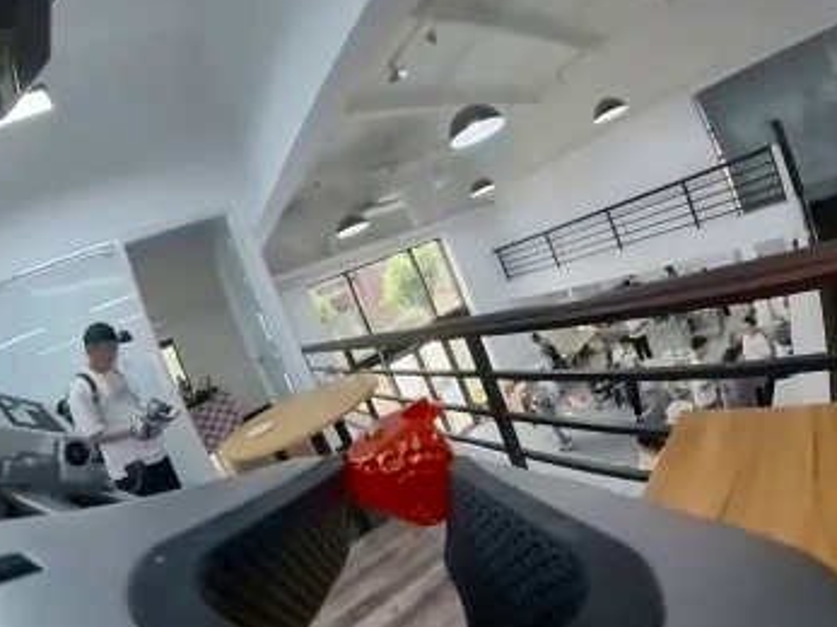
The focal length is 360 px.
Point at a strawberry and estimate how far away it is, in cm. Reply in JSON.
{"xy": [404, 461], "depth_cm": 9.4}
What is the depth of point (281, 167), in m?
1.40
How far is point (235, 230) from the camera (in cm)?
194.2
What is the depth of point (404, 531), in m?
1.27
